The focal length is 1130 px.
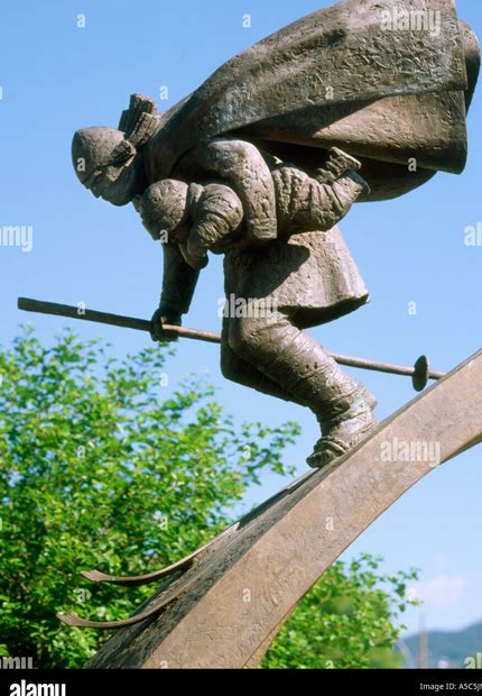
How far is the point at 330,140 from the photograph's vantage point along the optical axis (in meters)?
4.95

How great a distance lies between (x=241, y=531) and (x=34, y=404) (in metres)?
7.96

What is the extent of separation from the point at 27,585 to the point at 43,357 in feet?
9.65

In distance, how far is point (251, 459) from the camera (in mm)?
12836

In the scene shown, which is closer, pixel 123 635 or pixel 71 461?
pixel 123 635

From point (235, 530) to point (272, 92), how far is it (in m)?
2.08

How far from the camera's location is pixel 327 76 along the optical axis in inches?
194

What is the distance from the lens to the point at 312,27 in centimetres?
498

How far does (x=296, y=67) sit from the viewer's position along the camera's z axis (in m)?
4.93

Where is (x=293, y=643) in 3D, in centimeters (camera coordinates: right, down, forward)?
(54, 307, 1174)

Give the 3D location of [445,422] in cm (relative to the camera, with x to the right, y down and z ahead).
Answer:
(82, 30, 451)

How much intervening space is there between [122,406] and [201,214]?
8.27 meters

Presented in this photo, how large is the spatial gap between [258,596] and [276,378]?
3.63ft

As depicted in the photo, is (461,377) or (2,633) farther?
(2,633)

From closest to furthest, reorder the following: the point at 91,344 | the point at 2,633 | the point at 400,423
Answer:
the point at 400,423
the point at 2,633
the point at 91,344

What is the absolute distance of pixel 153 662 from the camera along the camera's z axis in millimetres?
4137

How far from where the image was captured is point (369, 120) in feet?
16.4

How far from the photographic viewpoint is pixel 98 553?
10712 millimetres

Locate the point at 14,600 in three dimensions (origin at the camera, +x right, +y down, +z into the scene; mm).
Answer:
(-2250, 2495, 11224)

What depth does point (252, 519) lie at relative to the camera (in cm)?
534

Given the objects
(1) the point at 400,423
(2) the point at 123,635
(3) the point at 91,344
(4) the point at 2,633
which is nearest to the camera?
(1) the point at 400,423

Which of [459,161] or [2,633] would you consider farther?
[2,633]

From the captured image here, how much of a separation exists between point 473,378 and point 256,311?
976 mm
